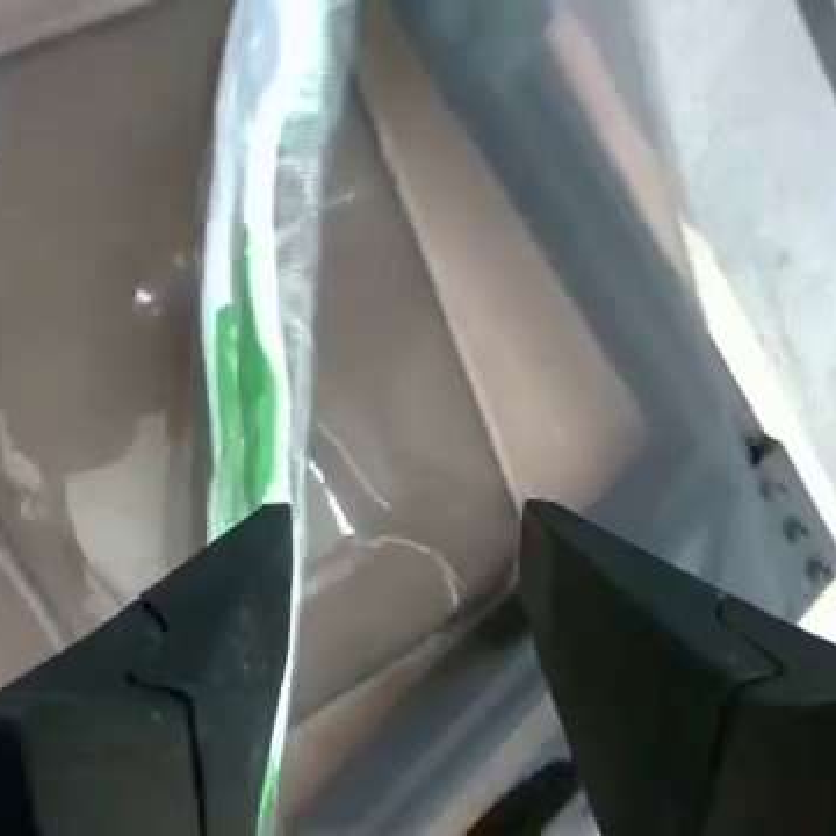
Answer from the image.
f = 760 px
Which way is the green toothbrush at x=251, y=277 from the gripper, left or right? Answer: Left
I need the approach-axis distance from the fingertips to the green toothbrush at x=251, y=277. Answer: 6.6 centimeters
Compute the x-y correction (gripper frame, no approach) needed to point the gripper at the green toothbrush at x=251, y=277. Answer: 3.2 centimeters left and 2.6 centimeters up
